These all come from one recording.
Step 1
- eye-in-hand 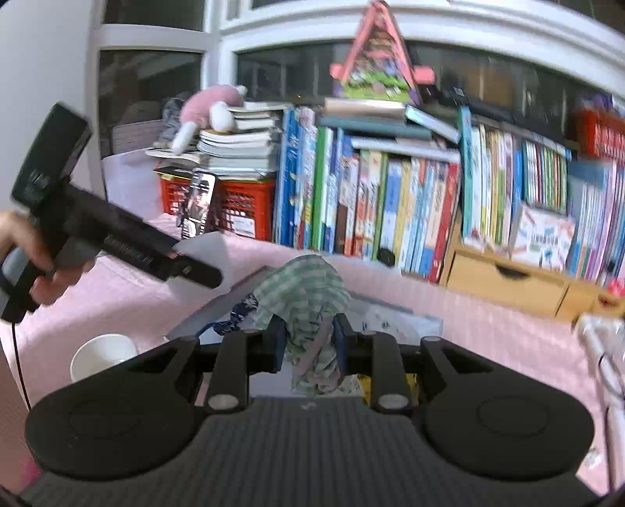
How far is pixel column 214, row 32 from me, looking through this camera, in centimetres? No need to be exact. 69 centimetres
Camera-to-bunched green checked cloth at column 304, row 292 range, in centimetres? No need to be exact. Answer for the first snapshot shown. 13 centimetres
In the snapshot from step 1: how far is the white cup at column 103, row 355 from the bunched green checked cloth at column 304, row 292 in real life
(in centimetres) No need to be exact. 23 centimetres
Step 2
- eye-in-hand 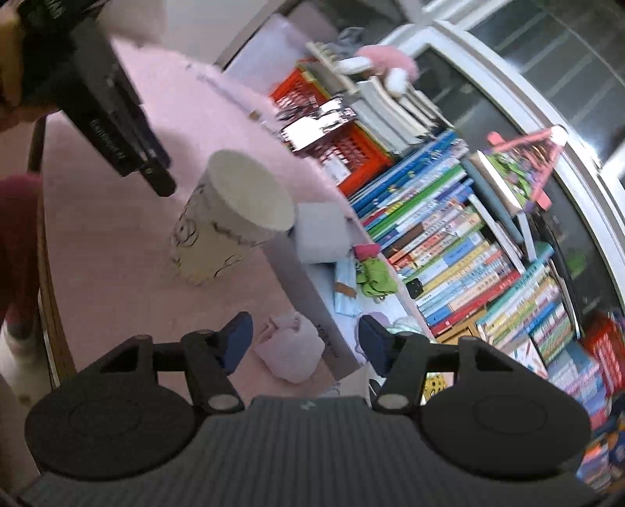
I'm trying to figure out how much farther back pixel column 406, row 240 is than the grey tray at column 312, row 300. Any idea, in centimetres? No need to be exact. 33 centimetres
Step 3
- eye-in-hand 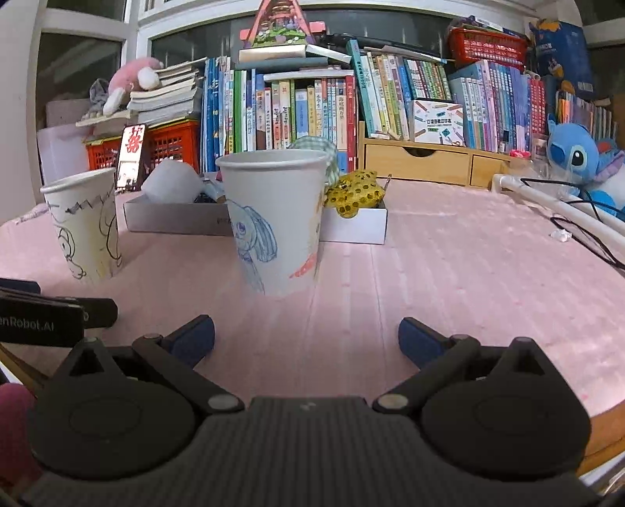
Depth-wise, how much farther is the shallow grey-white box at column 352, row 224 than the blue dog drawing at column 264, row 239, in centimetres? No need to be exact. 9 centimetres
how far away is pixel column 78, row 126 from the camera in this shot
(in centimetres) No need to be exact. 55 centimetres
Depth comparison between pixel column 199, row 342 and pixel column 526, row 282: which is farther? pixel column 526, row 282
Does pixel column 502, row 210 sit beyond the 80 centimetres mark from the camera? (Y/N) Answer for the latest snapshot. N
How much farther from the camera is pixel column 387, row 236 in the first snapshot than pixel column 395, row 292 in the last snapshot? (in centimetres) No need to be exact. 37 centimetres
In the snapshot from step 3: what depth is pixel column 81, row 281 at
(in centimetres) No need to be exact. 19 centimetres
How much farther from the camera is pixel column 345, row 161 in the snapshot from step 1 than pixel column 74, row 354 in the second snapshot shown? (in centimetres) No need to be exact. 41 centimetres
